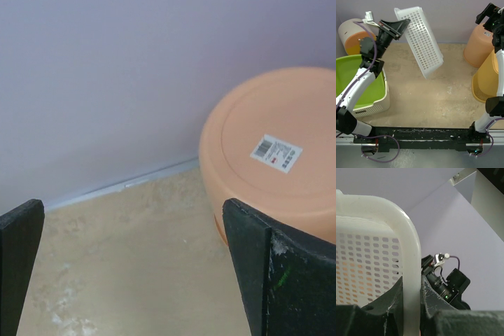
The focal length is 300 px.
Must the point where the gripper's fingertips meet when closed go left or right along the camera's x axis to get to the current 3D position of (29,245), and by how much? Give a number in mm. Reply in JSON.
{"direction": "left", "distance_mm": 41}

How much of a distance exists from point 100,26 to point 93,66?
62 millimetres

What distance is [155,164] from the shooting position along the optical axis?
64.6 centimetres

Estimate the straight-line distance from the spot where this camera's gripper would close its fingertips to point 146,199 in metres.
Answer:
0.489

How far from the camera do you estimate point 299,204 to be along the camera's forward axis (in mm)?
305

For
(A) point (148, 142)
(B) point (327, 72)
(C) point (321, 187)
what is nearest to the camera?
(C) point (321, 187)

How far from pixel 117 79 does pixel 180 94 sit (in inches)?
4.29

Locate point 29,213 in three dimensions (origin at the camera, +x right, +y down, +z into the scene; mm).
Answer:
(-58, 19, 121)

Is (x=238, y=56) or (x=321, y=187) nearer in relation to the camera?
(x=321, y=187)

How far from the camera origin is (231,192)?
0.328 m

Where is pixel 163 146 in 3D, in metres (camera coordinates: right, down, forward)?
(-0.011, -0.042, 0.599)

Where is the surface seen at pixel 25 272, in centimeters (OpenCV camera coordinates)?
(-5.8, 4.3, 11.7)

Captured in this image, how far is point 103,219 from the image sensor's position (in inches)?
25.22

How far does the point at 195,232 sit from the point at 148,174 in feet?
0.541

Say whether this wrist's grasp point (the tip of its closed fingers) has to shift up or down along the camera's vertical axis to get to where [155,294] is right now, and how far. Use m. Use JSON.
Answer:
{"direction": "down", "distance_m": 0.211}

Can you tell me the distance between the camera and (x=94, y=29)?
37.7 centimetres

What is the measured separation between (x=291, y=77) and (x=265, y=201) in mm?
157

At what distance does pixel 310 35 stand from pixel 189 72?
17.5cm

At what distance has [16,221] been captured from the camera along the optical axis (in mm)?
107

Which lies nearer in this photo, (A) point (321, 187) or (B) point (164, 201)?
(A) point (321, 187)

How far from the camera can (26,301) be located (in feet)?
1.981

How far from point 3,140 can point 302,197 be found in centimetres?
47.1

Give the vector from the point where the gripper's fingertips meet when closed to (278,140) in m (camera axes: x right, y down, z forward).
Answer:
(0.135, -0.047, 0.190)

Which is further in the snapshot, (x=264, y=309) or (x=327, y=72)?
(x=327, y=72)

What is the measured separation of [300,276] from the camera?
3.41 inches

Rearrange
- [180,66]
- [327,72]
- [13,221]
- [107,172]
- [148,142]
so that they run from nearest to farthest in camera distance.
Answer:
[13,221], [327,72], [180,66], [148,142], [107,172]

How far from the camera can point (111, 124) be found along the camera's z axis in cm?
52.6
